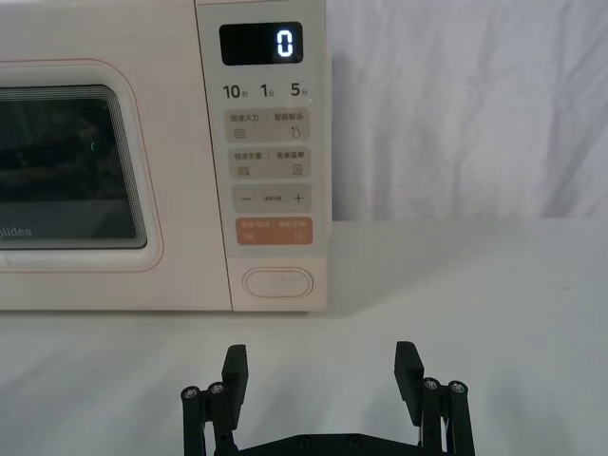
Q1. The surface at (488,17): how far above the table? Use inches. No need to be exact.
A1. 10 inches

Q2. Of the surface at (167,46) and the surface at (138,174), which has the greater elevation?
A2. the surface at (167,46)

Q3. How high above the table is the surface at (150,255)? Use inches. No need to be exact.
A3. 3 inches

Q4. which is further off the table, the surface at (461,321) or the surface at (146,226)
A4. the surface at (146,226)

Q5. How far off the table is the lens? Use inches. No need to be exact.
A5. 8 inches

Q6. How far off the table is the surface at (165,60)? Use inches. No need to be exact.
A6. 8 inches

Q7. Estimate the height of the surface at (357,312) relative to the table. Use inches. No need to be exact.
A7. 0 inches

